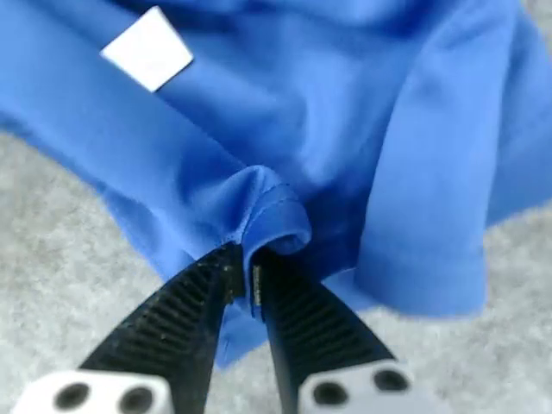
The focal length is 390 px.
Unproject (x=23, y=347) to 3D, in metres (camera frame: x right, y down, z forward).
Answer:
(-0.132, 0.078, 0.209)

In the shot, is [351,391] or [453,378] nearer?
[351,391]

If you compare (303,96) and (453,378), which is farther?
(453,378)

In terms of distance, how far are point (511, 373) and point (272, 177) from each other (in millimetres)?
164

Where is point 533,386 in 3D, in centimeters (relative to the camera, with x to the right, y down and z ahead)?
(13.4, 9.5, 19.9)

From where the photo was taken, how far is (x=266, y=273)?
0.119 metres

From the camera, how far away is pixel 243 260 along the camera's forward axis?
0.413 feet

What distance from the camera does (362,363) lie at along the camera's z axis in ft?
0.272

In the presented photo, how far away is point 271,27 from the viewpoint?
0.115 m

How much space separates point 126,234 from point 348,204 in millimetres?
88

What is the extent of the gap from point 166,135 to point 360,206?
2.73 inches

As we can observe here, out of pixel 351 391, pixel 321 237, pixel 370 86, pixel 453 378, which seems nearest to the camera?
pixel 351 391

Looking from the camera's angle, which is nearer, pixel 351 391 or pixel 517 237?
pixel 351 391

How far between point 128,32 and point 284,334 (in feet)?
0.312

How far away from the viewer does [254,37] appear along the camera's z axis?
0.117 meters

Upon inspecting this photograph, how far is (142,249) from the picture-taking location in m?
0.157

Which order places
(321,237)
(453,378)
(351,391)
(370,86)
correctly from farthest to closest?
1. (453,378)
2. (321,237)
3. (370,86)
4. (351,391)

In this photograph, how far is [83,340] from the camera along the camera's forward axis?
0.202 meters

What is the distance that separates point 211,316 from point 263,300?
0.66 inches

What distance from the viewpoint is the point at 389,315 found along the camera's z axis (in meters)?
0.179

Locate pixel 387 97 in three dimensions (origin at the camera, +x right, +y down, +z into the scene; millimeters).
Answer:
(35, -31, 119)

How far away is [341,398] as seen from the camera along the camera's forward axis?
7.4 cm

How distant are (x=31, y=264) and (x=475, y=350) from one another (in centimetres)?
21.0
